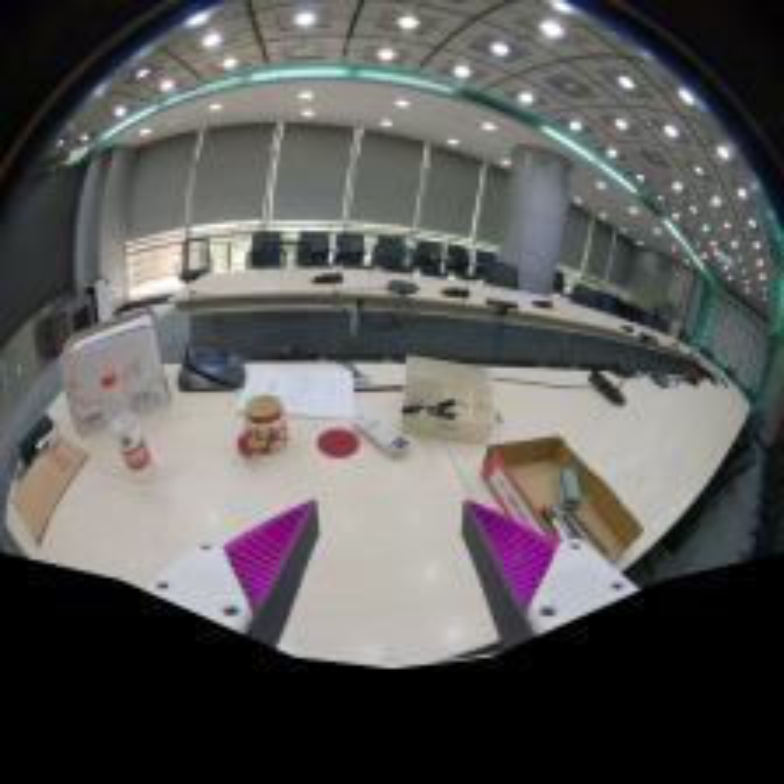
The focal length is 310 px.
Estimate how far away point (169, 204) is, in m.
3.128
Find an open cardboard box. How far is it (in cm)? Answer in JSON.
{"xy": [561, 498], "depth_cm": 54.4}
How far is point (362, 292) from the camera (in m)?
1.857
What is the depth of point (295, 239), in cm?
435.4
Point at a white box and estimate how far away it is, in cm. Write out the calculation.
Position in the image: (449, 390)
Edge pixels: (403, 395), (493, 406)
Size in the image = sqrt((493 - 403)^2 + (406 - 395)^2) = 91 px
Real size ≈ 22.6 cm
Distance = focal length * real size / size in the image = 310 * 22.6 / 91 = 77.0 cm
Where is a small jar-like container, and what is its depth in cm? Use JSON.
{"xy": [264, 425], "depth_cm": 53.9}
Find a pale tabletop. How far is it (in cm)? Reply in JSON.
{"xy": [386, 526], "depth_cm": 47.7}
